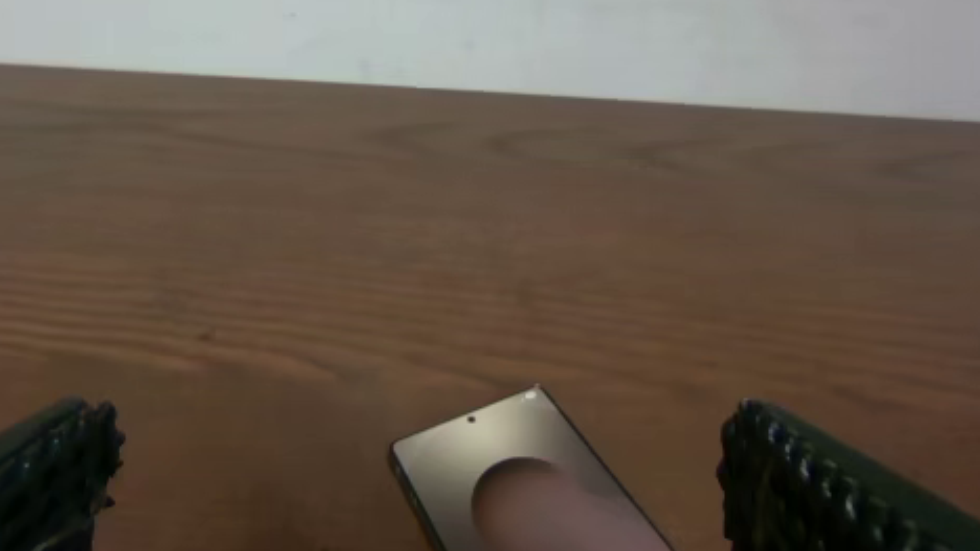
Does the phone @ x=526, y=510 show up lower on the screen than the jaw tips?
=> yes
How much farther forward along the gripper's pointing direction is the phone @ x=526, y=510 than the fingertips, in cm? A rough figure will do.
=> approximately 11 cm
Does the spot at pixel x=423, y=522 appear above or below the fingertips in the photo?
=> below
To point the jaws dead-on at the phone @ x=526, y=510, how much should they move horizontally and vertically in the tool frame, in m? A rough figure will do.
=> right by 0.04 m, down by 0.15 m
